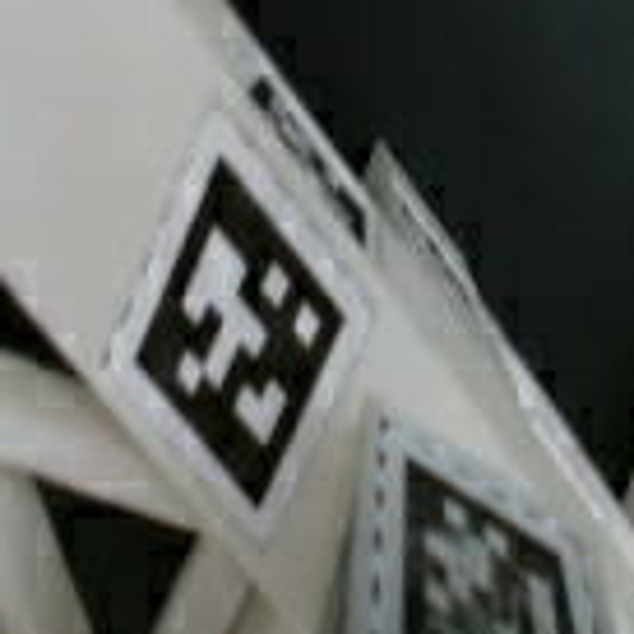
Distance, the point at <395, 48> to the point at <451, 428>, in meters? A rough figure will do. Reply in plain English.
The distance of the point at <395, 48> from the point at <451, 428> is about 0.10 metres.
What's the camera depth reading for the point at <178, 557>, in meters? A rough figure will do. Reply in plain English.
Looking through the camera, the point at <178, 557> is about 0.21 metres away.
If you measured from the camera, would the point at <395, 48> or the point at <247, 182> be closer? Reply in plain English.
Comparing how far the point at <395, 48> and the point at <247, 182> are from the camera, the nearer is the point at <247, 182>.
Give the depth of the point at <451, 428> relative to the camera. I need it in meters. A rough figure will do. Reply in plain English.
The point at <451, 428> lies at roughly 0.10 metres from the camera.
